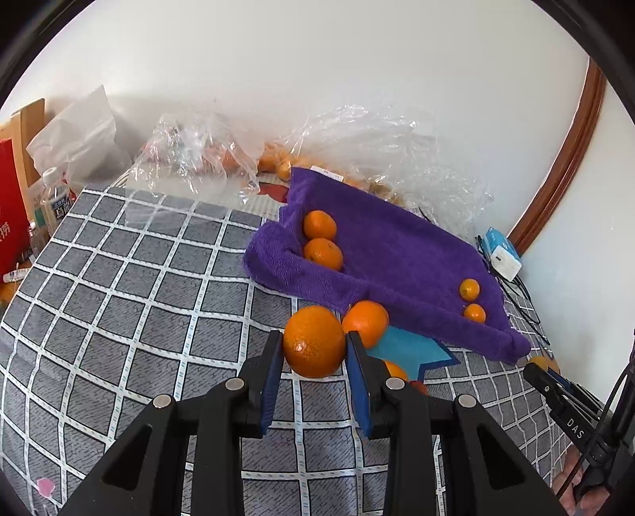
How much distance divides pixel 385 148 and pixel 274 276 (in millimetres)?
347

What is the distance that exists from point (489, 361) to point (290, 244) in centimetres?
29.8

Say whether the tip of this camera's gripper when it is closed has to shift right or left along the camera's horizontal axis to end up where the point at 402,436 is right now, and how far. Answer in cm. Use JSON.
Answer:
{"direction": "right", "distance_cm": 2.3}

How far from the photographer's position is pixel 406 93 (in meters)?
0.351

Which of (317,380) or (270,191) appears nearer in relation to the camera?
(317,380)

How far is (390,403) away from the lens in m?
0.068

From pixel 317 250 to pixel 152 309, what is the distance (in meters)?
0.158

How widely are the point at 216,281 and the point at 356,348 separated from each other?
15.3cm

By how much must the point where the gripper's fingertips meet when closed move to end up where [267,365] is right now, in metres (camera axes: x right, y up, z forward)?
(-0.016, 0.002, -0.047)

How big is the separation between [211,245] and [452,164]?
1.717 feet

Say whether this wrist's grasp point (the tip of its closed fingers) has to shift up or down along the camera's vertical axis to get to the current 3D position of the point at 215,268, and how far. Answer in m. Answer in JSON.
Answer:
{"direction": "up", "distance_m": 0.042}

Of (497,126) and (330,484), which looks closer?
(330,484)

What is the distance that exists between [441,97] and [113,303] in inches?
23.96

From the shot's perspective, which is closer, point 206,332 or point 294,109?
point 206,332

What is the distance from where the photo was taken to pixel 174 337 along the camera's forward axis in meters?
0.160

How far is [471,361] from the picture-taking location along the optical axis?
24.2cm

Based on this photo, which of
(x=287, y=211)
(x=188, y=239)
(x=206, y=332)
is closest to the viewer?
(x=206, y=332)

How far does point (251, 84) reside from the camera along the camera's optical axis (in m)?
0.341

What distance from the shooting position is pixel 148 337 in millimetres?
150

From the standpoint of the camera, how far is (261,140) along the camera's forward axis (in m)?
0.341

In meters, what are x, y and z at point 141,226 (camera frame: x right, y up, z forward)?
(-0.185, 0.053, 0.210)

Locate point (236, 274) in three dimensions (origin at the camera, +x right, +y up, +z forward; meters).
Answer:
(-0.070, 0.001, 0.214)

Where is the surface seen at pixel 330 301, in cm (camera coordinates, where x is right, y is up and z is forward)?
(1.5, -2.3, 22.4)

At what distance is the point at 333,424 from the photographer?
15.3cm

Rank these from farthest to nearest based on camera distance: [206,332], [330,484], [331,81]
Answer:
[331,81] > [206,332] > [330,484]

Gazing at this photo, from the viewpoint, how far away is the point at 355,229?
33.8cm

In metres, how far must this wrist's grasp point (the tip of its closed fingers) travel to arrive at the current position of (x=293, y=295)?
0.100
